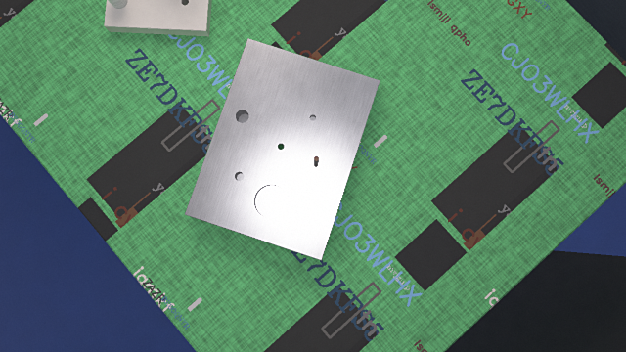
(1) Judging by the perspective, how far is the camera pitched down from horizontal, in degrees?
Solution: 84
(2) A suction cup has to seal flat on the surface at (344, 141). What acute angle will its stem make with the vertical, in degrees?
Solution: 0
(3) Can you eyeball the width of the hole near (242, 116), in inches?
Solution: 0.6
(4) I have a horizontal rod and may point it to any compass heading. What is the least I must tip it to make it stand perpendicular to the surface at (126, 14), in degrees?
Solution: 90
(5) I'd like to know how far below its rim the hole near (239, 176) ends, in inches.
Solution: 0.6
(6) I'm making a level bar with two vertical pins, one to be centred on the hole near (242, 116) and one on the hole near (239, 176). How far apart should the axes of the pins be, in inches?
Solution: 2.5
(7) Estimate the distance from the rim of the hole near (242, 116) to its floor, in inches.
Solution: 0.8
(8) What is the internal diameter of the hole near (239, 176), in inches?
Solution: 0.4
